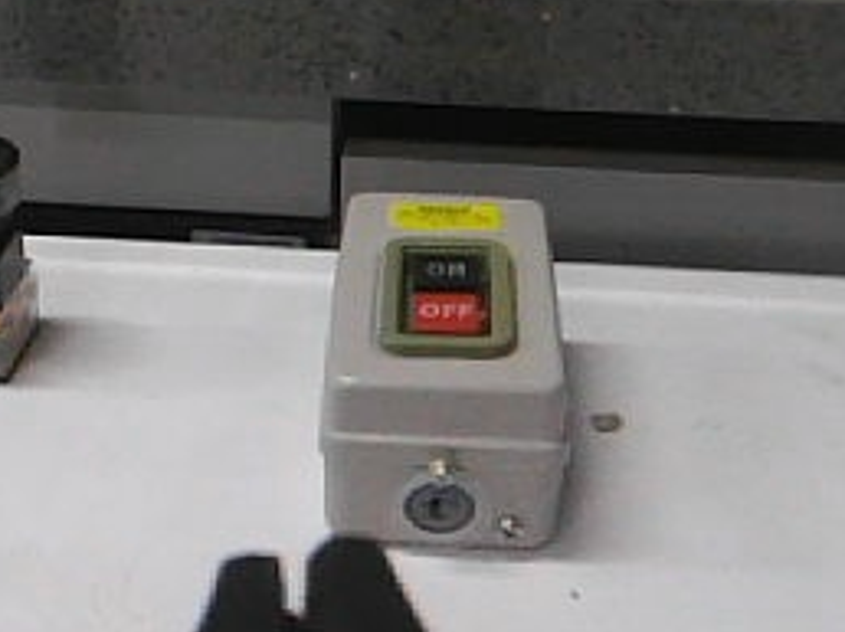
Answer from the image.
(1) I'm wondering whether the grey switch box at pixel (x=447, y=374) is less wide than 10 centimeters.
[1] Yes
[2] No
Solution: 1
